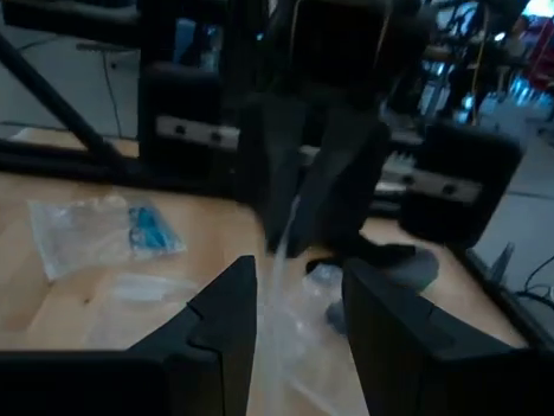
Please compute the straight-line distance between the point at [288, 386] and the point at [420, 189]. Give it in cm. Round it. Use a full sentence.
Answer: Going straight from the point at [288, 386] to the point at [420, 189] covers 21 centimeters.
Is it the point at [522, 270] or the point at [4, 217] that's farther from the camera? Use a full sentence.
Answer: Depth comparison of the point at [522, 270] and the point at [4, 217]: the farther is the point at [522, 270].
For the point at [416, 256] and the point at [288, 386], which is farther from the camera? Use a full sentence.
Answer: Of the point at [416, 256] and the point at [288, 386], the one farther from the camera is the point at [416, 256].
